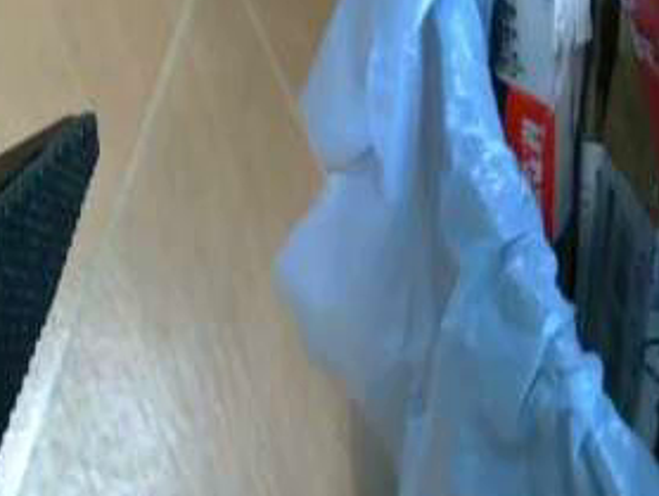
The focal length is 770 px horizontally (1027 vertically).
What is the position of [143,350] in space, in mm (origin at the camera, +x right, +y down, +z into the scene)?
(-84, 34, 355)

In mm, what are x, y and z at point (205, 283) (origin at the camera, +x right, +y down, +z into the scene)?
(-58, 12, 367)

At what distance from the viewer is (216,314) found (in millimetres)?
364

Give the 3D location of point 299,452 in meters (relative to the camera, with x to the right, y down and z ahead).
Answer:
(-0.013, 0.067, 0.350)

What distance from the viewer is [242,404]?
35.3 cm

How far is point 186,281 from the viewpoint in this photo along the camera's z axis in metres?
0.366

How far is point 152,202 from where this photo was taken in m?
0.375

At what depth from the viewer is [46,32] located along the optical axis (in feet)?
1.294

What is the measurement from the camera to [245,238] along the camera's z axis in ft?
1.233

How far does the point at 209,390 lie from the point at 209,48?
136mm

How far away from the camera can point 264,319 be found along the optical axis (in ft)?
1.201

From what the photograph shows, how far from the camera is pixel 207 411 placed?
1.150 ft

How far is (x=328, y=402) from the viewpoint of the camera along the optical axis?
1.179ft
